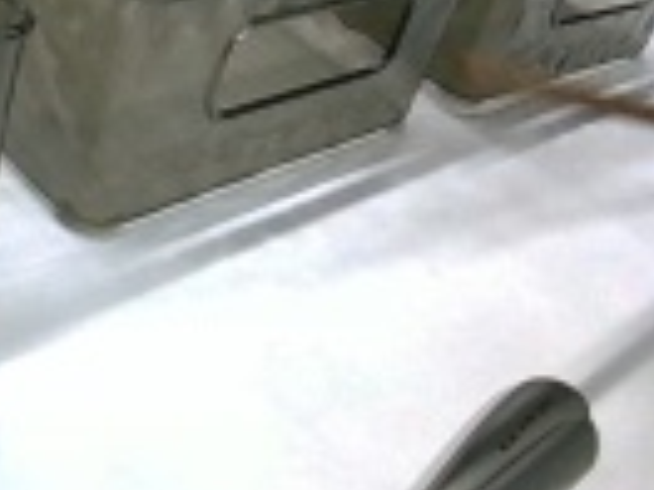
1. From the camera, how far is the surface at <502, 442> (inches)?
Approx. 10.9 in
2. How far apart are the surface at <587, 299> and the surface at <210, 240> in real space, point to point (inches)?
Approx. 4.7 in
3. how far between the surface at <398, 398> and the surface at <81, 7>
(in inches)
Approx. 5.0 in
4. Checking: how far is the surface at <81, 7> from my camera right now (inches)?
Approx. 10.0 in
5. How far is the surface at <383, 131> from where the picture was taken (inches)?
Approx. 15.0 in
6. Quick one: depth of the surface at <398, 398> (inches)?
Approx. 11.1 in
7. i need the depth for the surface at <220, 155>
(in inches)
Approx. 12.2 in
